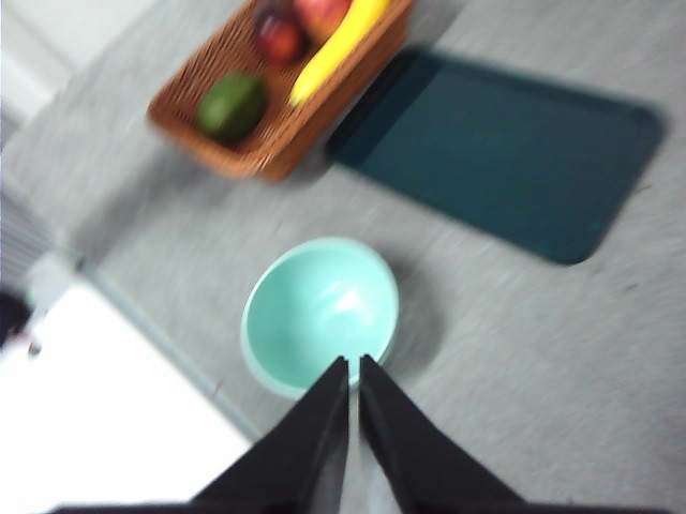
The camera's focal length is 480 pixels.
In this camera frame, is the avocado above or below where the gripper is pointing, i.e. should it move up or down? up
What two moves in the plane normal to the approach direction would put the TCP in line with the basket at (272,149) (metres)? left by 0.071, then up by 0.004
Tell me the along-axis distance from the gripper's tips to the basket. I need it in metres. 0.336
